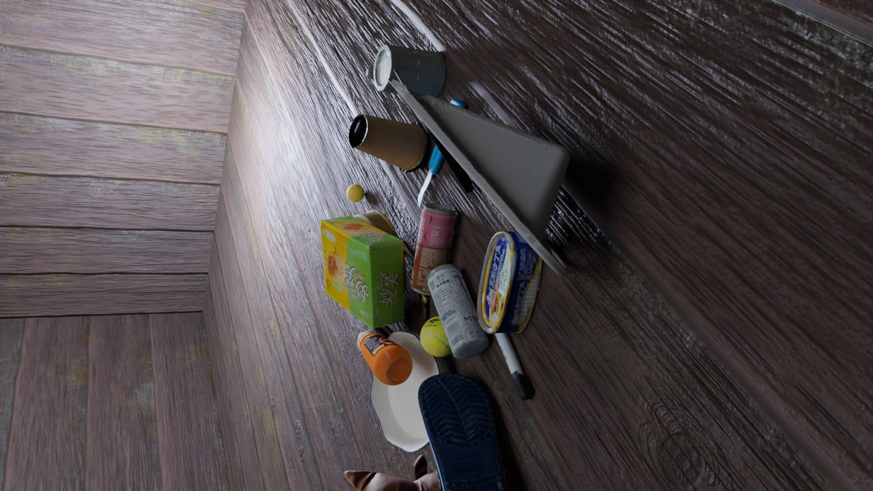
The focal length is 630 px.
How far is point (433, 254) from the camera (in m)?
1.02
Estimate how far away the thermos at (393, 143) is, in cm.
112.0
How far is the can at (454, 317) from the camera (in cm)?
97.6
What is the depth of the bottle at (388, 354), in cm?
108.2
